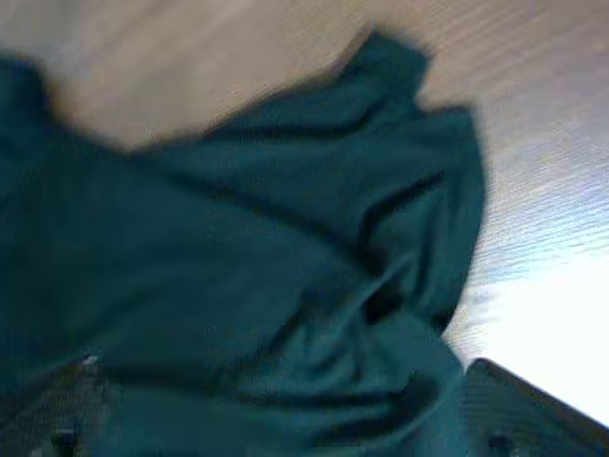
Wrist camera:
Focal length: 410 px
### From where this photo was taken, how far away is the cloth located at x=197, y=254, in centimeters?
Somewhere near 34.4 cm.

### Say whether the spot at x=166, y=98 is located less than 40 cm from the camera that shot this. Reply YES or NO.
YES

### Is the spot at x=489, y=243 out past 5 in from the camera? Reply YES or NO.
YES

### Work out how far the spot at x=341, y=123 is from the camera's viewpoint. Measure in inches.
Estimated at 12.0 in.

